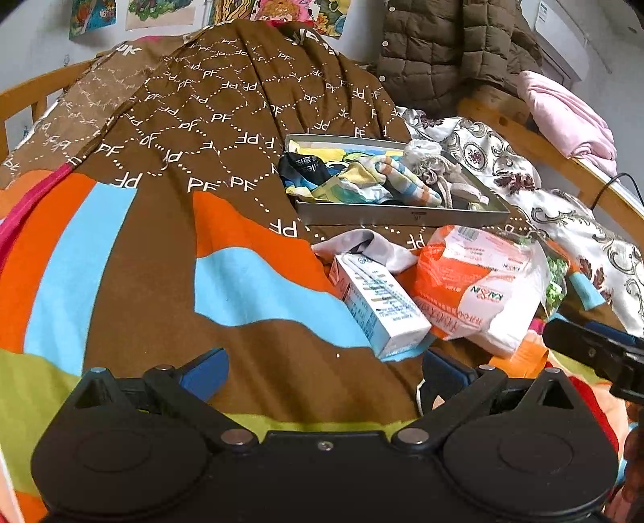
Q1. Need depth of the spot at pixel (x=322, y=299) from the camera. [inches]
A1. 10.7 in

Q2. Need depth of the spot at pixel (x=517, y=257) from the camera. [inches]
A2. 10.9 in

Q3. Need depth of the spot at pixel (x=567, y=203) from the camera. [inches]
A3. 17.3 in

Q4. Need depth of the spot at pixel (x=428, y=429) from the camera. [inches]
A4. 2.4 in

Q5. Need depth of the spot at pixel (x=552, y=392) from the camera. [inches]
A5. 3.0 in

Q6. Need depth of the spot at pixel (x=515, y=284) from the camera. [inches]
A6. 9.2 in

